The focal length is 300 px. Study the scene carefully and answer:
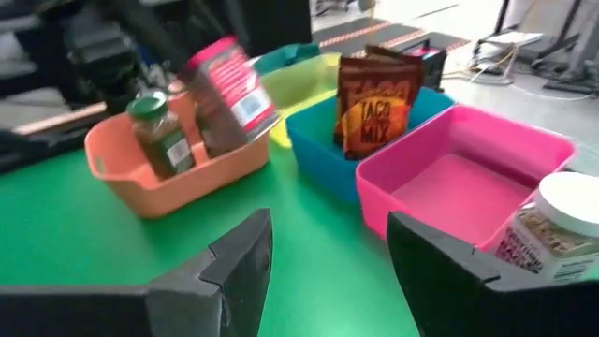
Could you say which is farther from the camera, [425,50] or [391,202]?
[425,50]

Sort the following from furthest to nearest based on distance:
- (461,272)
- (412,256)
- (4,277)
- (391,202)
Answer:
1. (4,277)
2. (391,202)
3. (412,256)
4. (461,272)

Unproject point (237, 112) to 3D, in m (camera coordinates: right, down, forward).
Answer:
(-0.053, -0.045, 0.241)

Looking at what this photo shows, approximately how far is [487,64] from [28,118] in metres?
3.009

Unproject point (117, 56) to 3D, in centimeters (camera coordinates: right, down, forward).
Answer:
(-28.1, -17.0, 45.5)

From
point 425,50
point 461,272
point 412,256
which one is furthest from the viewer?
point 425,50

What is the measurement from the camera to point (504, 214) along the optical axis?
1.023 feet

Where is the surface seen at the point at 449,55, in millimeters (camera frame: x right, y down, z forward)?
(1378, -1085, 2892)

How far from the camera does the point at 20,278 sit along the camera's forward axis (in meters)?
0.308

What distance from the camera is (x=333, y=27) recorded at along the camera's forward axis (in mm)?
3773

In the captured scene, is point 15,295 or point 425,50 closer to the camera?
point 15,295

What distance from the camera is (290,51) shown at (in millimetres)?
551

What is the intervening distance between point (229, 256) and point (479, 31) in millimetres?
3911

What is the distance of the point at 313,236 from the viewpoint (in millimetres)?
317

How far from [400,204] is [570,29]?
3355mm

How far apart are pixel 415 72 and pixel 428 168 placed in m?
0.120

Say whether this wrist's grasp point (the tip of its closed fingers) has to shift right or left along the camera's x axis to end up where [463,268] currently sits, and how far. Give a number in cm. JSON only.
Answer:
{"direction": "right", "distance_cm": 2.3}

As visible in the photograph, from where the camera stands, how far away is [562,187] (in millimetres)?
194

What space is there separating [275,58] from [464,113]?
333mm

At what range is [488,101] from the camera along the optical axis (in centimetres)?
219.4

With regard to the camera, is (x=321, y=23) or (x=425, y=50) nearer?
(x=425, y=50)

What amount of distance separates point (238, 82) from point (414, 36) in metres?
3.566

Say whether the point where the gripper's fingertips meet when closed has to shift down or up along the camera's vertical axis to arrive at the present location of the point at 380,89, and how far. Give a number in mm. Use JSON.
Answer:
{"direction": "up", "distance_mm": 106}

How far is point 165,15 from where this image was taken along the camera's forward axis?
806mm

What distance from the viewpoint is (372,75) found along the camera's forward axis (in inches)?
12.75

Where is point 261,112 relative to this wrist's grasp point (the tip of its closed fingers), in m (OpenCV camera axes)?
(-0.046, -0.065, 0.142)

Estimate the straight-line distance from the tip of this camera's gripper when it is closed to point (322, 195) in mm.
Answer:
254
